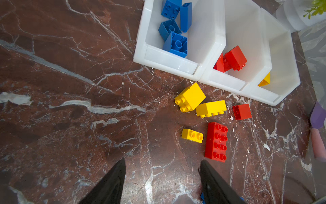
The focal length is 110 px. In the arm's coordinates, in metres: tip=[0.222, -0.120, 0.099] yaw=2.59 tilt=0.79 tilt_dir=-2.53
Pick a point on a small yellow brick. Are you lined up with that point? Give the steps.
Small yellow brick: at (192, 135)
Going straight down, the gripper lands at: (138, 150)
Offset right in the image ~ 0.087 m
Offset up in the image ~ 0.021 m
Image right, in the arm's axes = (cos(yaw), sin(yaw)) = (cos(2.59), sin(2.59)) = (-0.852, 0.524)
Image up, in the arm's axes = (-sin(yaw), cos(yaw)) = (-0.524, -0.852)
Move = offset right * image right + offset up * image up = 0.087 * (-0.852, 0.524) + 0.021 * (-0.524, -0.852) = (-0.085, 0.028) m
Goal = tip + move = (0.222, -0.120) + (-0.085, 0.028) = (0.137, -0.092) m
Length of the move = sqrt((-0.085)**2 + 0.028**2) = 0.089 m
Lined up (within 0.02 m)? 0.089 >= 0.02, so no
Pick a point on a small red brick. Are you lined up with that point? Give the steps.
Small red brick: at (242, 111)
Going straight down, the gripper lands at: (138, 150)
Offset right in the image ~ 0.231 m
Offset up in the image ~ 0.068 m
Image right, in the arm's axes = (cos(yaw), sin(yaw)) = (cos(2.59), sin(2.59)) = (-0.852, 0.524)
Image up, in the arm's axes = (-sin(yaw), cos(yaw)) = (-0.524, -0.852)
Move = offset right * image right + offset up * image up = 0.231 * (-0.852, 0.524) + 0.068 * (-0.524, -0.852) = (-0.232, 0.063) m
Goal = tip + move = (0.222, -0.120) + (-0.232, 0.063) = (-0.010, -0.057) m
Length of the move = sqrt((-0.232)**2 + 0.063**2) = 0.240 m
Lined up (within 0.02 m)? 0.240 >= 0.02, so no
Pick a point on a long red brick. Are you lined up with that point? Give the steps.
Long red brick: at (216, 142)
Going straight down, the gripper lands at: (138, 150)
Offset right in the image ~ 0.142 m
Offset up in the image ~ 0.008 m
Image right, in the arm's axes = (cos(yaw), sin(yaw)) = (cos(2.59), sin(2.59)) = (-0.852, 0.524)
Image up, in the arm's axes = (-sin(yaw), cos(yaw)) = (-0.524, -0.852)
Move = offset right * image right + offset up * image up = 0.142 * (-0.852, 0.524) + 0.008 * (-0.524, -0.852) = (-0.125, 0.068) m
Goal = tip + move = (0.222, -0.120) + (-0.125, 0.068) = (0.097, -0.052) m
Length of the move = sqrt((-0.125)**2 + 0.068**2) = 0.142 m
Lined up (within 0.02 m)? 0.142 >= 0.02, so no
